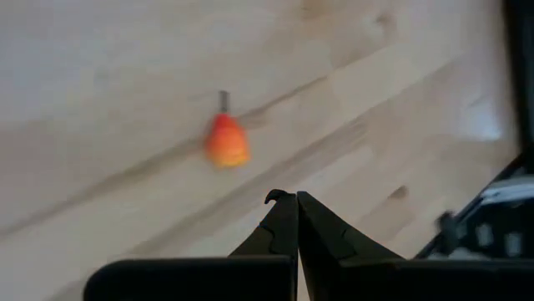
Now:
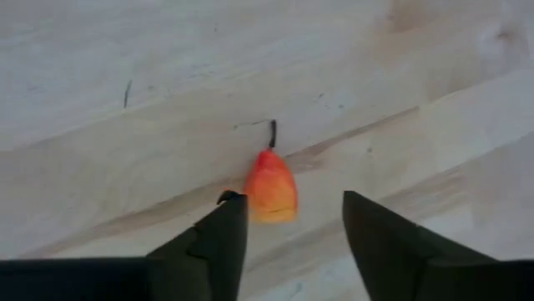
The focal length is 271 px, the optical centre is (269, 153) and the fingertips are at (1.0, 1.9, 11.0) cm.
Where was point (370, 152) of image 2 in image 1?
[299, 110]
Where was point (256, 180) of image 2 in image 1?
[216, 136]
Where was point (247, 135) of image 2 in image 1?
[204, 103]
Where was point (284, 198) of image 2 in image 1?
[238, 148]
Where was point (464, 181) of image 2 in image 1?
[366, 126]
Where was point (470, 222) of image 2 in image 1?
[370, 158]
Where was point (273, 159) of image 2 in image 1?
[227, 119]
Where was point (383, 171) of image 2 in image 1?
[309, 124]
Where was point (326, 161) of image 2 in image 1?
[268, 119]
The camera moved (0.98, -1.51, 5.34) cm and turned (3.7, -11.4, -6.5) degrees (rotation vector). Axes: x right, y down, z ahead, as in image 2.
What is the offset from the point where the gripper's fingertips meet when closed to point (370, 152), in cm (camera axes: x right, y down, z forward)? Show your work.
In image 1: (299, 110)
Lens distortion: small
With the camera's turn undone = (299, 110) rotated by (-3.7, 11.4, 6.5) degrees = (359, 133)
Shift in y = 133 - 152 = -19 px
Pixels from centre = 133 - 153 = -20 px
Depth = (focal length * move down - pixels from centre * move ahead) / shift = (271 * (-1.51) - (-20) * 5.34) / (-19) = (-409.21 - (-106.8)) / (-19) = -302.41 / (-19) = 15.9 cm
Right of the camera = (x - centre x) * depth / focal length = (370 - 269) * 15.9 / 271 = 5.9 cm
Down from the camera = (y - centre y) * depth / focal length = (152 - 153) * 15.9 / 271 = -0.1 cm
Offset = (right, down, depth) - fingertips = (5.9, -0.1, 15.9) - (1.0, 1.9, 11.0) = (4.9, -2.0, 4.9) cm
Would closing now pinch that exact spot? no
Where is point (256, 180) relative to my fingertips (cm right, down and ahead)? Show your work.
In image 1: (216, 136)
Lens distortion: small
With the camera's turn undone = (216, 136) rotated by (-3.7, 11.4, 6.5) degrees = (272, 151)
Shift in y = 151 - 180 = -29 px
Pixels from centre = 151 - 153 = -2 px
Depth = (focal length * move down - pixels from centre * move ahead) / shift = (271 * (-1.51) - (-2) * 5.34) / (-29) = (-409.21 - (-10.68)) / (-29) = -398.53 / (-29) = 13.7 cm
Right of the camera = (x - centre x) * depth / focal length = (256 - 269) * 13.7 / 271 = -0.7 cm
Down from the camera = (y - centre y) * depth / focal length = (180 - 153) * 13.7 / 271 = 1.4 cm
Offset = (right, down, depth) - fingertips = (-0.7, 1.4, 13.7) - (1.0, 1.9, 11.0) = (-1.7, -0.5, 2.7) cm
Would closing now pinch that exact spot? no
